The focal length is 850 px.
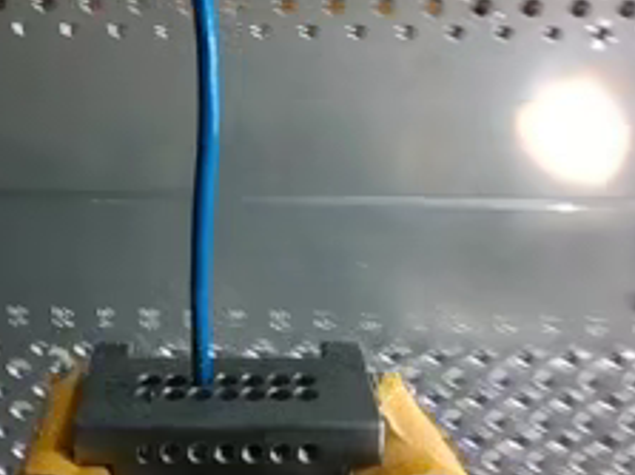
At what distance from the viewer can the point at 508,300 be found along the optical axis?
0.40 meters

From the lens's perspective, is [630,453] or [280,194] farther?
[630,453]

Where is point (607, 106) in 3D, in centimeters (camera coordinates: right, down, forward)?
(12.1, -5.4, 38.3)

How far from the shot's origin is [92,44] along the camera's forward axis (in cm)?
35.6

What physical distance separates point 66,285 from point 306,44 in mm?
148

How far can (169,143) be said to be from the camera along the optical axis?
0.37m

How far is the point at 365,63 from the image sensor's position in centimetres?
36.9

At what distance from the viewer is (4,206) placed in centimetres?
36.4

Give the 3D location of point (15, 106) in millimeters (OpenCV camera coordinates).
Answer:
(-128, -56, 357)

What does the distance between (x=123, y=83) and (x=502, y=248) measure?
180 mm

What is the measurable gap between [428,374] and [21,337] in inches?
7.34

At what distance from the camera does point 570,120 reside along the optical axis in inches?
15.07

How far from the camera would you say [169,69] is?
361 millimetres

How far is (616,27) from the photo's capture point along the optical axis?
377 millimetres

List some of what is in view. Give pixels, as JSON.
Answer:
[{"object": "cable", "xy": [203, 132]}]

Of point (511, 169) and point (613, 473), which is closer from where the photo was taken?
point (511, 169)

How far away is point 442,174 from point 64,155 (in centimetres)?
16.4

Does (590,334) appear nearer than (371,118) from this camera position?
No
